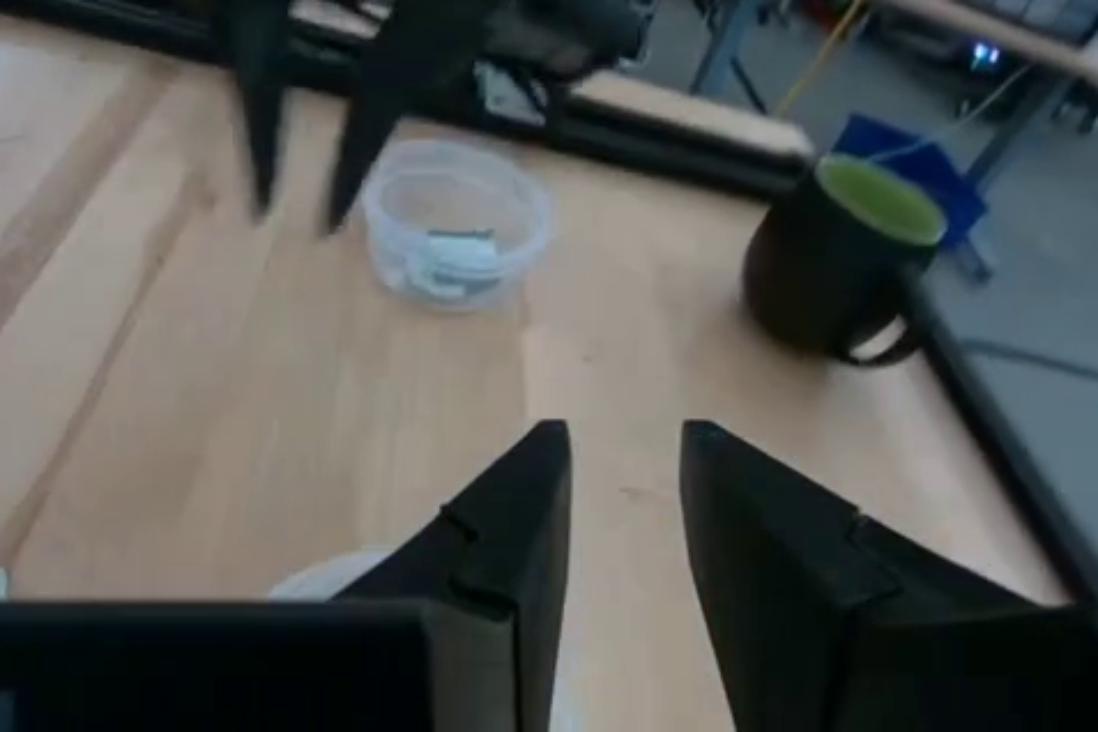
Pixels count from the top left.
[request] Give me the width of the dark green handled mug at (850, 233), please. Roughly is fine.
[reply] 9 cm
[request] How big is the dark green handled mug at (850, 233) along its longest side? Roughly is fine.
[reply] 13 cm
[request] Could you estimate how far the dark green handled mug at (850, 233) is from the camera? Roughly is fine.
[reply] 43 cm
